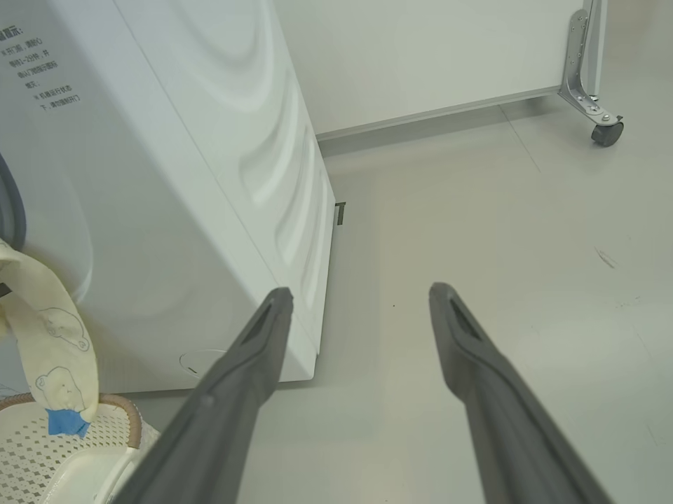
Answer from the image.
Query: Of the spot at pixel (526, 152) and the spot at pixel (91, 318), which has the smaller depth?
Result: the spot at pixel (91, 318)
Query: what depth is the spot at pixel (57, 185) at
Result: 0.289 metres
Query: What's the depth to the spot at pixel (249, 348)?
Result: 0.088 metres
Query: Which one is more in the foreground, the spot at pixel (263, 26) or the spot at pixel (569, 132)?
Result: the spot at pixel (263, 26)
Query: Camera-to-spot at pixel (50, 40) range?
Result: 0.194 metres
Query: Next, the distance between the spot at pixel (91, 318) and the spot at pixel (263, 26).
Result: 0.420 metres
